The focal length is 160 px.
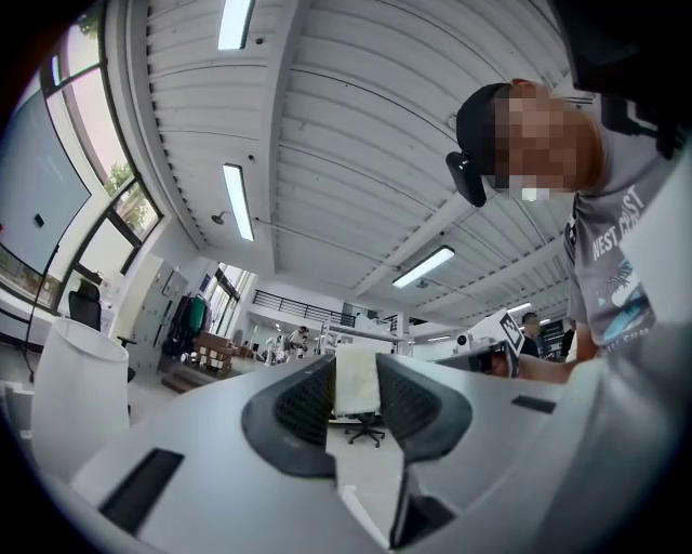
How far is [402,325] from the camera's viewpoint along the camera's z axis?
4.068 metres

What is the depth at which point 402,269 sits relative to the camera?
9.502ft

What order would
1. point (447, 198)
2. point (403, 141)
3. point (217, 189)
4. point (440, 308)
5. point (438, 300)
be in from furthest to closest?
1. point (440, 308)
2. point (438, 300)
3. point (217, 189)
4. point (447, 198)
5. point (403, 141)

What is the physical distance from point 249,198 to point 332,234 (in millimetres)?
1288

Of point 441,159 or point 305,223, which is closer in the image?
point 441,159

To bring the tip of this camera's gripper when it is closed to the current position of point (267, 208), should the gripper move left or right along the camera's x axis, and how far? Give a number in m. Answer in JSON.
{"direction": "left", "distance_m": 1.010}

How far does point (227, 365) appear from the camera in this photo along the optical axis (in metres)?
3.129

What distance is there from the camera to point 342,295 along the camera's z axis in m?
3.914

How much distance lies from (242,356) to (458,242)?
31.540ft

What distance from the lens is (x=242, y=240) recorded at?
2.803 metres

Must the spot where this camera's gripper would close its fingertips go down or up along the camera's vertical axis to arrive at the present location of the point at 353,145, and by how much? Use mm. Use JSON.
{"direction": "up", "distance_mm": 1249}

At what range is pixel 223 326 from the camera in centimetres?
560.5

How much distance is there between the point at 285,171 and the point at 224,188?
1.044 metres

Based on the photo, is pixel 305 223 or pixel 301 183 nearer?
pixel 301 183

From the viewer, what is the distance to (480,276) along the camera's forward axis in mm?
2675

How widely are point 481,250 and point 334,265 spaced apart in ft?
8.378

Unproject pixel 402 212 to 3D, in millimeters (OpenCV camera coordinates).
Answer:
(648, -773, 1855)

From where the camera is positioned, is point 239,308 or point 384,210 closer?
point 384,210

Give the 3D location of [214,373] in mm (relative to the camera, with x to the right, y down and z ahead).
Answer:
(-2727, 1979, 2467)

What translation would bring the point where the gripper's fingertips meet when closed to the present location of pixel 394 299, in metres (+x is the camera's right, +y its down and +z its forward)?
(1.168, 0.544, 4.067)

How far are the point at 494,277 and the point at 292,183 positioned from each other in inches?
143.42

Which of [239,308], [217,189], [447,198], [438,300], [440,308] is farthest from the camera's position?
[239,308]

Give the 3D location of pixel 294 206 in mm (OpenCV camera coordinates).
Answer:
(-716, -925, 1995)

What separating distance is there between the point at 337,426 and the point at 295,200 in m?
3.671

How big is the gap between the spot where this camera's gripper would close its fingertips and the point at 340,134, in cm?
170.1

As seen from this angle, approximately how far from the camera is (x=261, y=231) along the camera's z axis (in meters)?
2.479

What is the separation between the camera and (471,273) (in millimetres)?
2635
